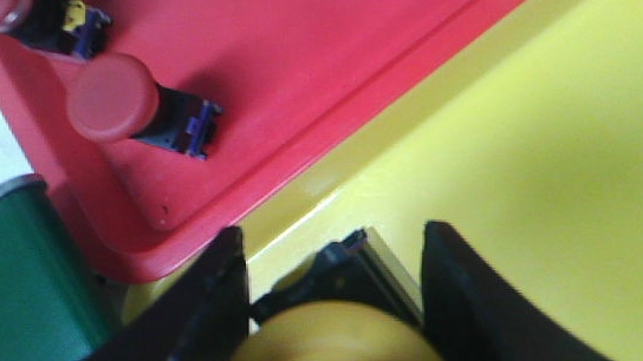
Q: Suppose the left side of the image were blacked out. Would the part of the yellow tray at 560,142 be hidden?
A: No
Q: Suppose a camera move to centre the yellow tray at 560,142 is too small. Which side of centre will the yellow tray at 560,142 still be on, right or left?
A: Right
